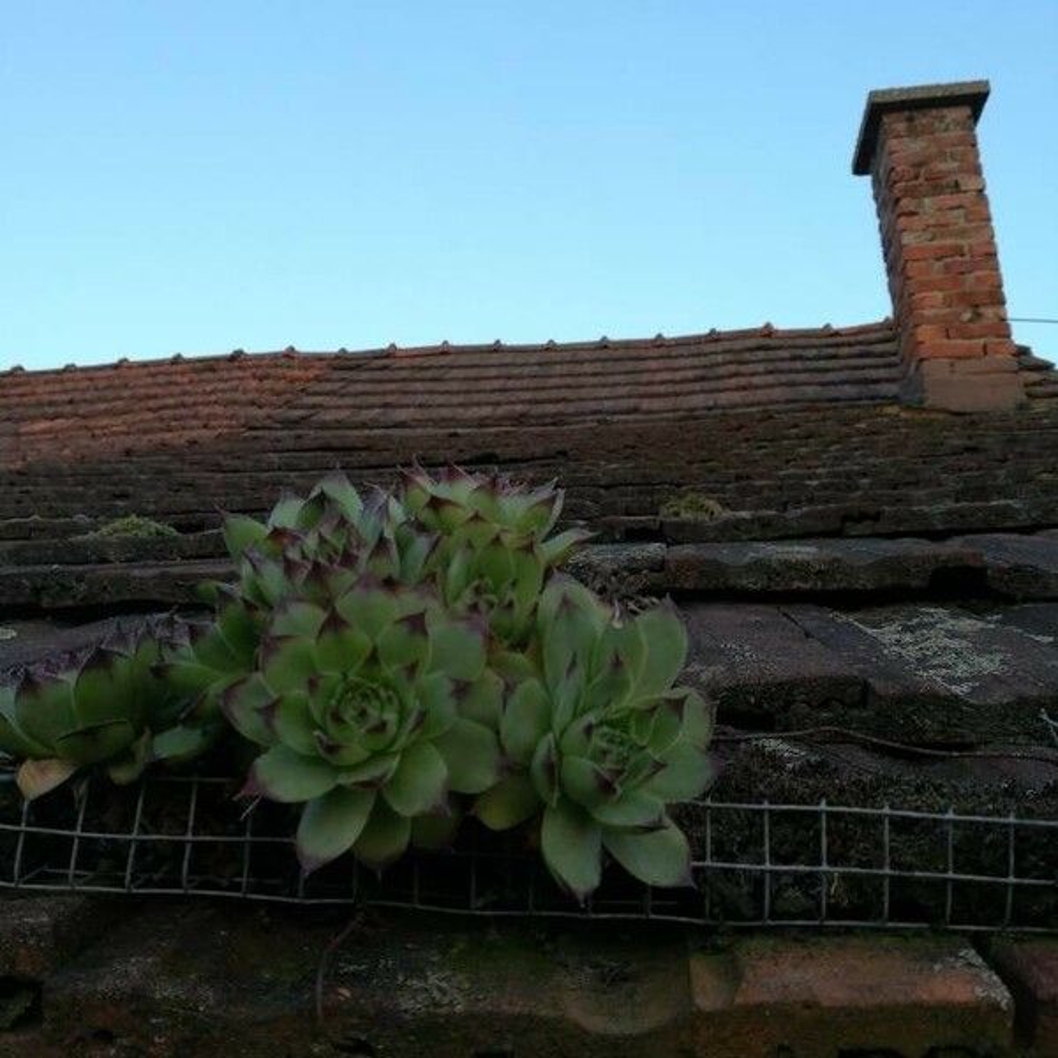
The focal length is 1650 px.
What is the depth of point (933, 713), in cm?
101.0
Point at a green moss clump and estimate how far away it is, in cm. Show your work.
Position in the image: (134, 529)
Edges: (87, 535), (175, 529)
Size in the image = sqrt((175 - 87)^2 + (535 - 529)^2) = 88 px
Actual size ≈ 9.0 cm
Depth = focal length * actual size / size in the image = 1650 * 9.0 / 88 = 168.8 cm
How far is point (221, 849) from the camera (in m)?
0.898
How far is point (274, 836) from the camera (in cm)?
89.5
